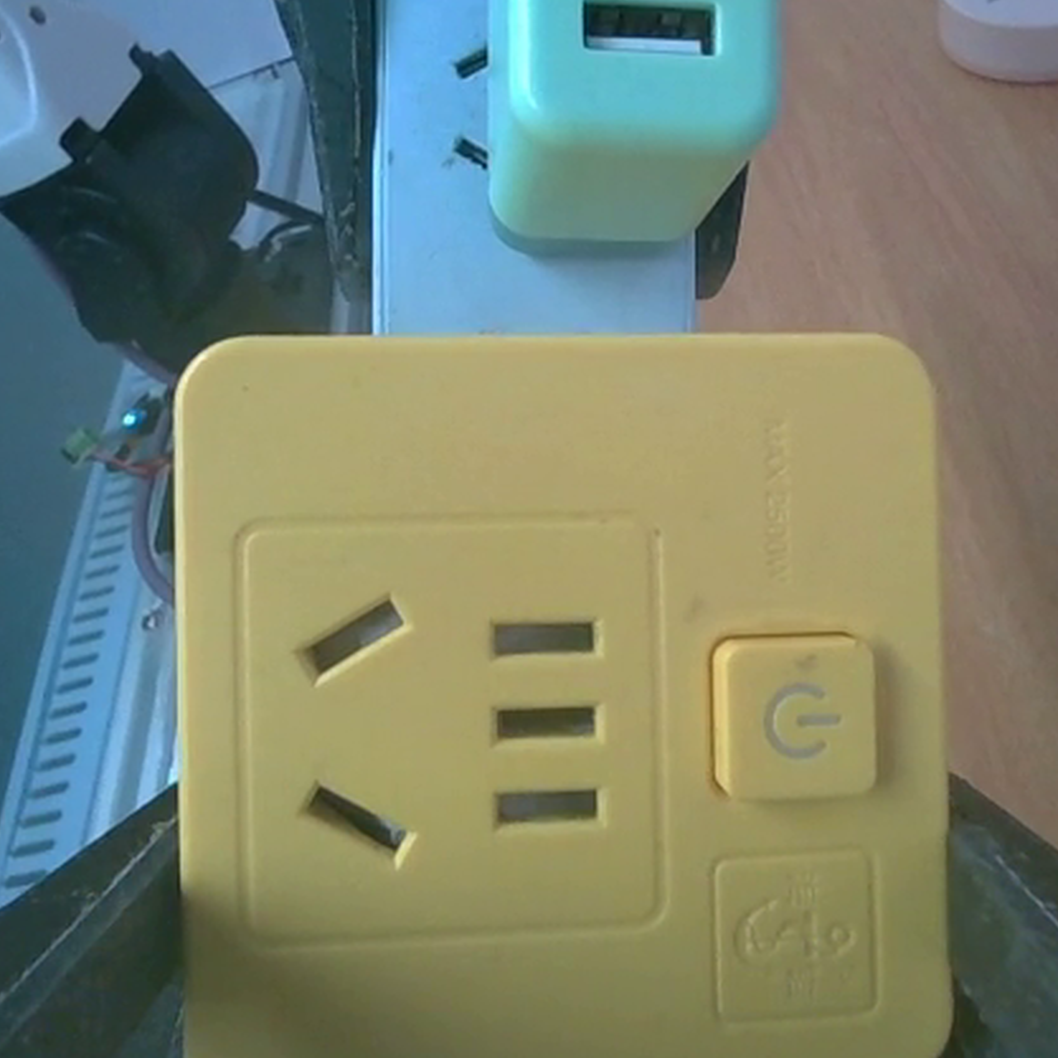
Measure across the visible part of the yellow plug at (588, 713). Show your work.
Real size ≈ 5.8 cm
Opposite edges: (182, 720), (943, 708)
Size in the image = sqrt((943 - 182)^2 + (720 - 708)^2) = 761 px
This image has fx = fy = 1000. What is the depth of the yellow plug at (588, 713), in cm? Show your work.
Distance from the camera = focal length * real size / size in the image = 1000 * 5.8 / 761 = 7.6 cm
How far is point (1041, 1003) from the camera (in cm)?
6.6
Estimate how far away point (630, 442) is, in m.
0.075
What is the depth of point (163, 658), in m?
0.401
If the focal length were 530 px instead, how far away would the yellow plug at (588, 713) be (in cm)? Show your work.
Distance from the camera = focal length * real size / size in the image = 530 * 5.8 / 761 = 4.0 cm
